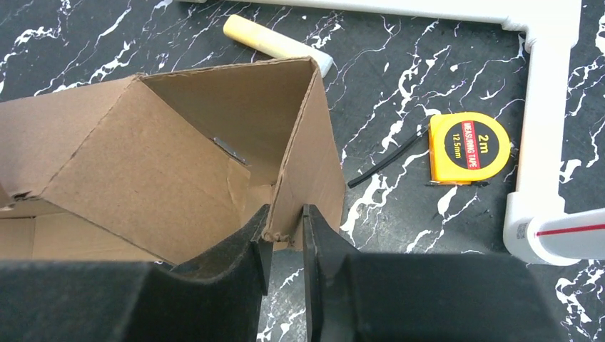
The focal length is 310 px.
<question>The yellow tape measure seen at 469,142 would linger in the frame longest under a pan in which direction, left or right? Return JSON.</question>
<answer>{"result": "right"}</answer>
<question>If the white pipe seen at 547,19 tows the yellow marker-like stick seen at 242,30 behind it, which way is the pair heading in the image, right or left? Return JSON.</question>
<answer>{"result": "right"}</answer>
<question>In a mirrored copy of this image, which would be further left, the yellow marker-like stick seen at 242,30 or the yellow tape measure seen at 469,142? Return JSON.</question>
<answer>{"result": "the yellow tape measure"}</answer>
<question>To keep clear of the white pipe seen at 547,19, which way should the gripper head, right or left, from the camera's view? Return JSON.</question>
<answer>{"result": "left"}</answer>
